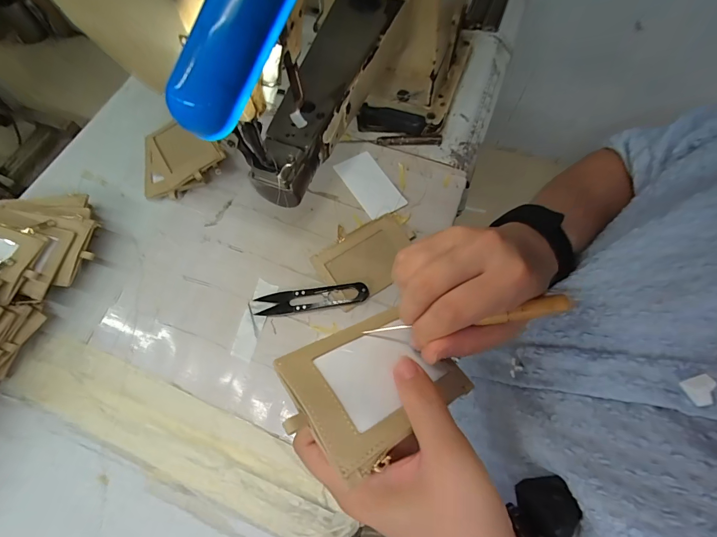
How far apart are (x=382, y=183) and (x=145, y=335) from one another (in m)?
0.316

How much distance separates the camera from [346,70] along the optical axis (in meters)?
0.307

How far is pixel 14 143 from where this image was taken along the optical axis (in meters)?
1.314

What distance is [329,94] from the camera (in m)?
0.295

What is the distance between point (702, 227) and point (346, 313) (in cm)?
28.5

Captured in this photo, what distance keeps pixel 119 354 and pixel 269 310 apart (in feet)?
0.512

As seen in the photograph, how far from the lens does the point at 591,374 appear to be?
22.4 cm

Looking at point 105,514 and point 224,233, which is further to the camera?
point 224,233

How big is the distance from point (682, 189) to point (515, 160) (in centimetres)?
135.8

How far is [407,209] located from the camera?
1.420 ft

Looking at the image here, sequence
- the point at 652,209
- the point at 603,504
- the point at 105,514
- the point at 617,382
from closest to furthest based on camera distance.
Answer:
the point at 603,504, the point at 617,382, the point at 652,209, the point at 105,514

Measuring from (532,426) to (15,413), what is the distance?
1.502 ft

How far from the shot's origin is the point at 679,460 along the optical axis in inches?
6.96

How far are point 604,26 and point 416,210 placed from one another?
1400mm

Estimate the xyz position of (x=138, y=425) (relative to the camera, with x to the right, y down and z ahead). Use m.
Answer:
(-0.208, 0.149, 0.332)

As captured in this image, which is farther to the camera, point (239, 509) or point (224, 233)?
point (224, 233)

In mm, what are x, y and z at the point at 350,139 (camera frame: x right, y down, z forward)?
(-11, -173, 468)

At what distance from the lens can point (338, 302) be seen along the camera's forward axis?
0.373 meters

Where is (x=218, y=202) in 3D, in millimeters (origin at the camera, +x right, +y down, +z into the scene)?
(-170, -80, 426)

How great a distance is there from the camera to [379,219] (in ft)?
1.356

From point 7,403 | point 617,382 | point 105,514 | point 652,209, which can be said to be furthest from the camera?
point 7,403

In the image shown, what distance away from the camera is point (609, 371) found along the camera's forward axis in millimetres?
218

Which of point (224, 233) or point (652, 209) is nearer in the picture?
point (652, 209)
